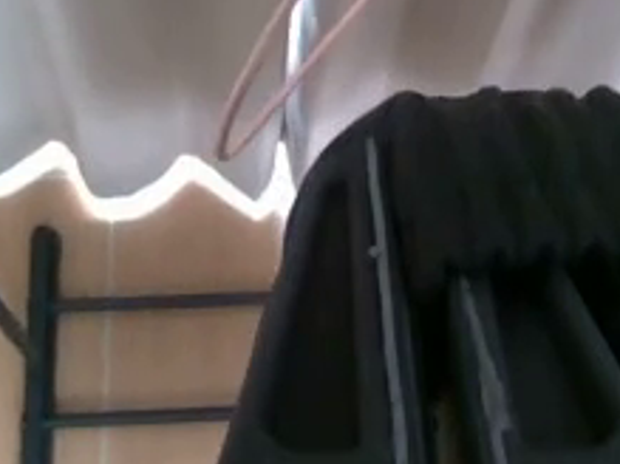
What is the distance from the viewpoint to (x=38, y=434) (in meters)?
1.250

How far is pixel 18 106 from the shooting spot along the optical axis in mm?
1222

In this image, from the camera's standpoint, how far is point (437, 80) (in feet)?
3.696

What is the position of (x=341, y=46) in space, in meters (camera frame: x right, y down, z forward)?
(0.035, -0.207, 1.025)

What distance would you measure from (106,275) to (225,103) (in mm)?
342

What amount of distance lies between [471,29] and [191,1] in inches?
12.26

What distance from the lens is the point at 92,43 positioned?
101.6 centimetres

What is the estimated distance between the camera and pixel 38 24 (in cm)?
101.5

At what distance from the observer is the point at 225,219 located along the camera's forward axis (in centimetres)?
141.6

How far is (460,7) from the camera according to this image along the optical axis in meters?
1.000

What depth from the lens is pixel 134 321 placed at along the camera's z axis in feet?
4.420

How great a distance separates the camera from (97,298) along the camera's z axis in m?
1.341

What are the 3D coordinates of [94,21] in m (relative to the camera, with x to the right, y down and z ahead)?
(-0.226, -0.223, 0.977)

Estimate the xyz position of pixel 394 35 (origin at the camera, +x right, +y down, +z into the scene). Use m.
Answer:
(0.100, -0.230, 1.072)
